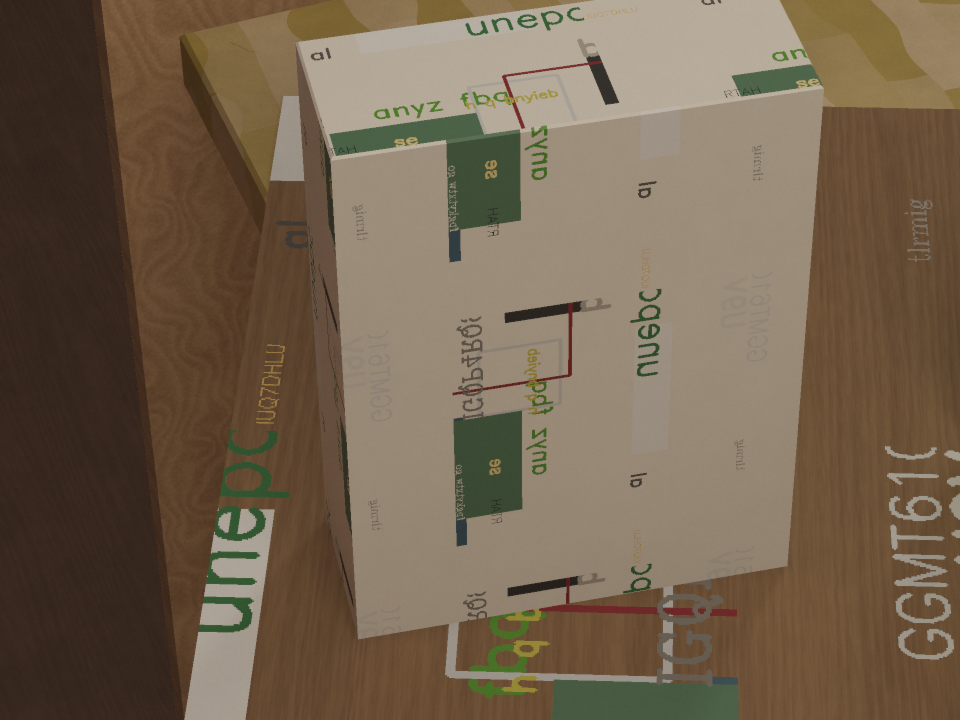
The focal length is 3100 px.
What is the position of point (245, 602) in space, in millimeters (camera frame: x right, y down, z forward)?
(-80, 83, 1059)

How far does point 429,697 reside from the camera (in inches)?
40.40

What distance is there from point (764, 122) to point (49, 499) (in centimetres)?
149.8

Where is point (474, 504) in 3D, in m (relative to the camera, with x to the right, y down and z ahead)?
(-0.002, 0.047, 1.014)

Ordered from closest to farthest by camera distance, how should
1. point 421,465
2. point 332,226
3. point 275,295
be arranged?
point 332,226, point 421,465, point 275,295

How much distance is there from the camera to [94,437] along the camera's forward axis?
7.917ft

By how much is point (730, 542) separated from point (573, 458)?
7.6 centimetres

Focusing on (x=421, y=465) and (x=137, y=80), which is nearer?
(x=421, y=465)

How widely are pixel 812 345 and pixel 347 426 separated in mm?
242

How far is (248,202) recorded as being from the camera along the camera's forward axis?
1257 millimetres

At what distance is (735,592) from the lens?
1.060 metres

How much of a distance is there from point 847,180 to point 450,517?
0.288m

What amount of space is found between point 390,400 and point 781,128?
0.493ft

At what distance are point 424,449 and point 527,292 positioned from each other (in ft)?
0.226

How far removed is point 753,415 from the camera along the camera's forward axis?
101.5cm

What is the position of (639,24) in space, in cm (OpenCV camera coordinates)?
(4.9, -10.3, 95.4)

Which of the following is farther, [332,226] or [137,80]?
[137,80]

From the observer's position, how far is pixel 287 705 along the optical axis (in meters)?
1.024

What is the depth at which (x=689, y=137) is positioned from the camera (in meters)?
0.931

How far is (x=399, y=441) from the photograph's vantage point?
3.242 feet

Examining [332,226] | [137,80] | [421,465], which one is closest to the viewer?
[332,226]

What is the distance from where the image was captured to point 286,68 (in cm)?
128.7
